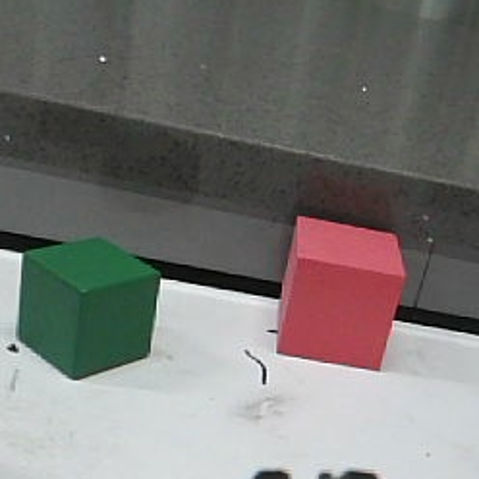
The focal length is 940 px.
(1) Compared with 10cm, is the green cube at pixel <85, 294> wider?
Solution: No
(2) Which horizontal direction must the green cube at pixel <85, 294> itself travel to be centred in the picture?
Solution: right
